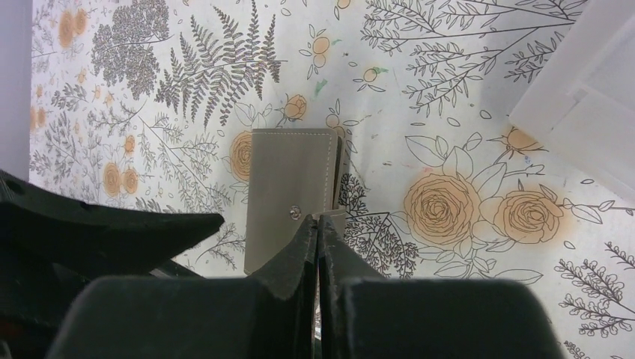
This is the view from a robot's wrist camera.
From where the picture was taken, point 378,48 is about 19.1 cm away.
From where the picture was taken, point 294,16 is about 22.2 cm away.
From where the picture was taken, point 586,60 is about 9.9 cm away.
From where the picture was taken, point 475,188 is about 16.6 cm away.
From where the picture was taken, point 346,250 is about 10.0 cm away.
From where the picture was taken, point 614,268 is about 13.8 cm away.
